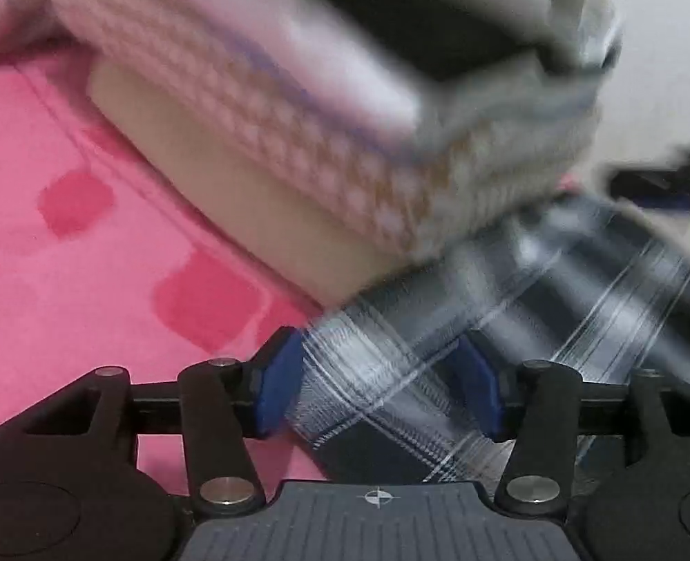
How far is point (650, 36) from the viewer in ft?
2.61

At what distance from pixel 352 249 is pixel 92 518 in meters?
0.13

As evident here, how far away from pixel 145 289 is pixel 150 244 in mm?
25

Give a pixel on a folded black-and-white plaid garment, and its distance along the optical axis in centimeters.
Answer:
(552, 318), 16.9 centimeters

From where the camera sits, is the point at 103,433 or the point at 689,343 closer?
the point at 103,433

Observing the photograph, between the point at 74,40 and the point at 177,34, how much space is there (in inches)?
7.90

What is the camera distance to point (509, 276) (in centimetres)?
17.7

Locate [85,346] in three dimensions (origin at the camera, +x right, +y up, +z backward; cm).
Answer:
(-8.4, -2.4, -15.2)

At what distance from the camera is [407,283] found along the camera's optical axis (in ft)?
0.53

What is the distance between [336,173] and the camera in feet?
0.52

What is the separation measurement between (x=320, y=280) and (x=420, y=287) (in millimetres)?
42

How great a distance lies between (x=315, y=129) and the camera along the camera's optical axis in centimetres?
15.4

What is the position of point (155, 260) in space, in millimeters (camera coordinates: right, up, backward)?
(-73, 6, -190)

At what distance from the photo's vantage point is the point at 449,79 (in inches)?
4.93

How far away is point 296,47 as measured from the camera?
0.14 meters

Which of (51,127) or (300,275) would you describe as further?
(51,127)

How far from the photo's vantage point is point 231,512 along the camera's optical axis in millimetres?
61

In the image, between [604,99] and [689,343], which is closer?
[689,343]
